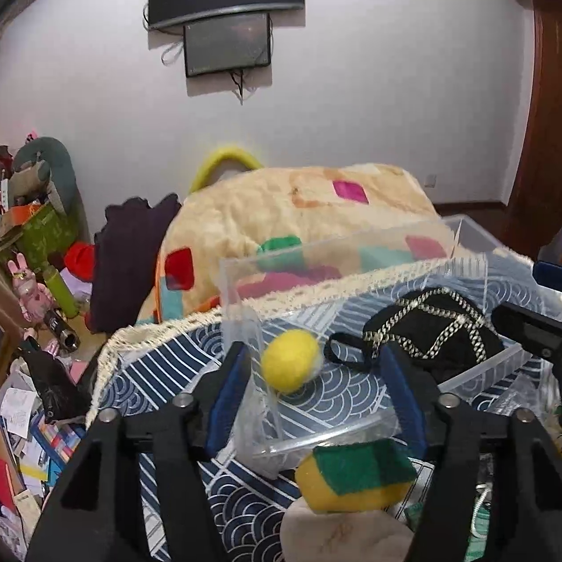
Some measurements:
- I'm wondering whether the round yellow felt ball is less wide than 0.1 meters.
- Yes.
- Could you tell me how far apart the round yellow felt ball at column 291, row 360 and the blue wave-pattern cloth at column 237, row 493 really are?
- 0.109 meters.
